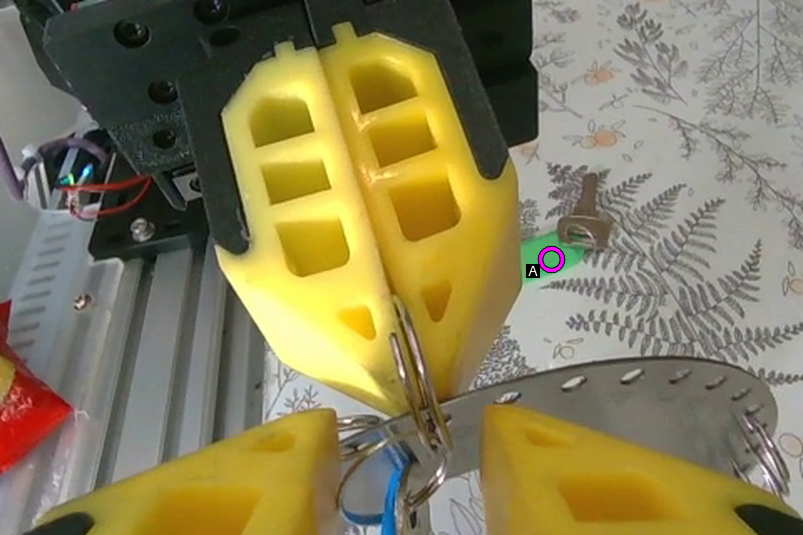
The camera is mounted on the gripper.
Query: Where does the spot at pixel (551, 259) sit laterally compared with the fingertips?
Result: 7.2 centimetres right
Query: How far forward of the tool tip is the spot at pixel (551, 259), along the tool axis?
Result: 20.1 centimetres
